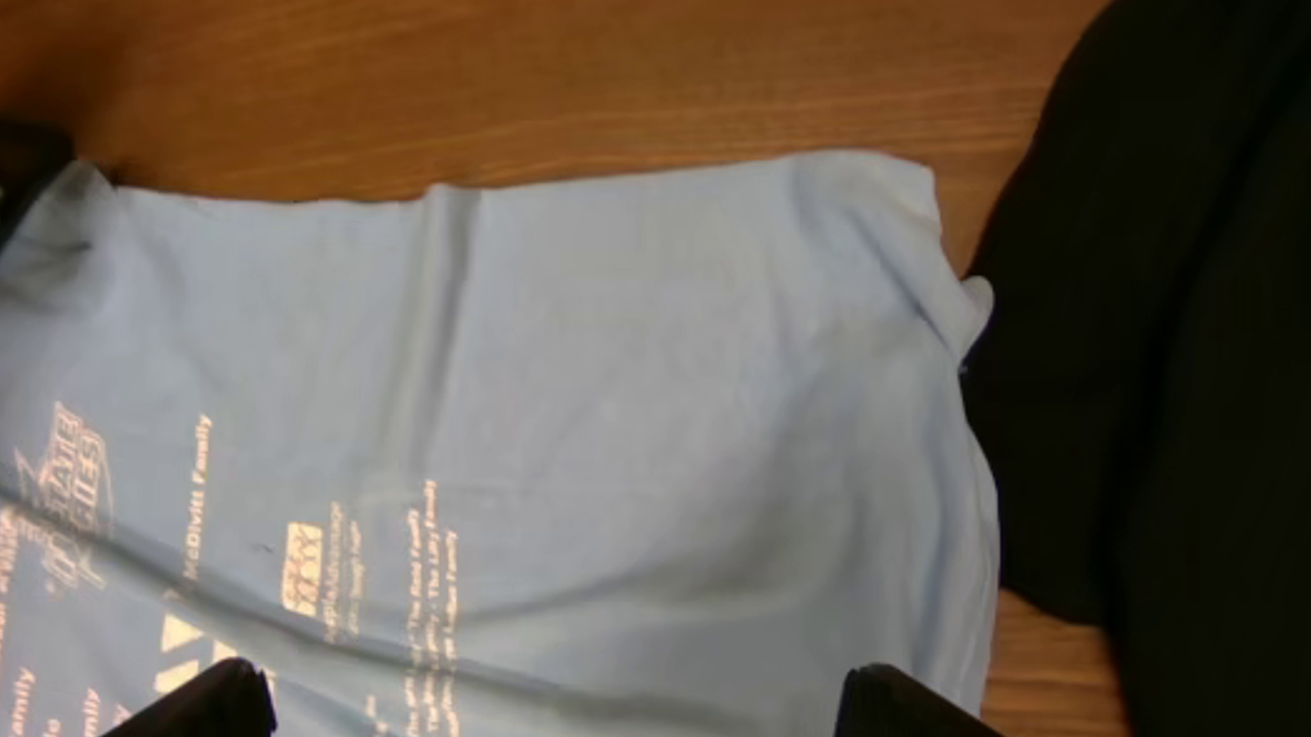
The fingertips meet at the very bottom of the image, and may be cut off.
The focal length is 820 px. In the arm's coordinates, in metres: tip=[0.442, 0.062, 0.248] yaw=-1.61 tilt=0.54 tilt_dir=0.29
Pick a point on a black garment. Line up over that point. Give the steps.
Black garment: at (1164, 382)
Spot straight below the gripper: (669, 539)
Gap right in the picture ~ 0.180 m
Gap up in the picture ~ 0.062 m
Picture right, in the arm's axes = (cos(yaw), sin(yaw)) = (cos(-1.61), sin(-1.61)) = (-0.039, -0.999)
Picture up, in the arm's axes = (-sin(yaw), cos(yaw)) = (0.999, -0.039)
Move = gap right * picture right + gap up * picture up = 0.180 * (-0.039, -0.999) + 0.062 * (0.999, -0.039) = (0.055, -0.182) m
Target = tip + move = (0.442, 0.062) + (0.055, -0.182) = (0.497, -0.120) m
Length of the move = sqrt(0.055**2 + (-0.182)**2) = 0.190 m
Lined up before the move (within 0.02 m)? 0.190 >= 0.02, so no
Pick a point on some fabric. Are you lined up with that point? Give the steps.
Fabric: at (512, 457)
Spot straight below the gripper: (669, 539)
Gap right in the picture ~ -0.068 m
Gap up in the picture ~ 0.034 m
Picture right, in the arm's axes = (cos(yaw), sin(yaw)) = (cos(-1.61), sin(-1.61)) = (-0.039, -0.999)
Picture up, in the arm's axes = (-sin(yaw), cos(yaw)) = (0.999, -0.039)
Move = gap right * picture right + gap up * picture up = -0.068 * (-0.039, -0.999) + 0.034 * (0.999, -0.039) = (0.037, 0.067) m
Target = tip + move = (0.442, 0.062) + (0.037, 0.067) = (0.479, 0.129) m
Length of the move = sqrt(0.037**2 + 0.067**2) = 0.077 m
Lined up (within 0.02 m)? 0.077 >= 0.02, so no
